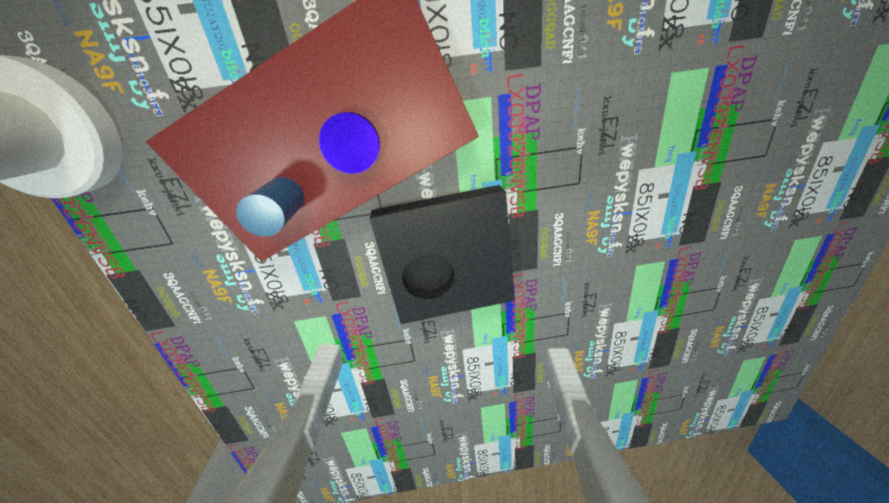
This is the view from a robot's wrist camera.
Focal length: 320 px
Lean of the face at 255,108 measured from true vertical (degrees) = 90
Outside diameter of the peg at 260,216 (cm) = 3
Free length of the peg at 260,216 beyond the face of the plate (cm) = 5
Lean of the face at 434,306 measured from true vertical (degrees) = 90
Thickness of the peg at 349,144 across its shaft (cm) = 4
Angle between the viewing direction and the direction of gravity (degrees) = 27
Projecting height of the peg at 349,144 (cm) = 1
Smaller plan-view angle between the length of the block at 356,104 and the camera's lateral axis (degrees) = 28
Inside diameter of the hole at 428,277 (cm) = 5
